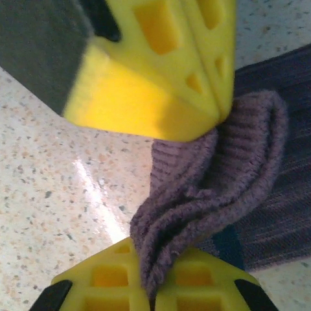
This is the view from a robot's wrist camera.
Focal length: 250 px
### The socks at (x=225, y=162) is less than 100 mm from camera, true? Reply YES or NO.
YES.

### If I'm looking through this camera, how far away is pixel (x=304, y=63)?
5 in.

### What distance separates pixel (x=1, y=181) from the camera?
6 in.

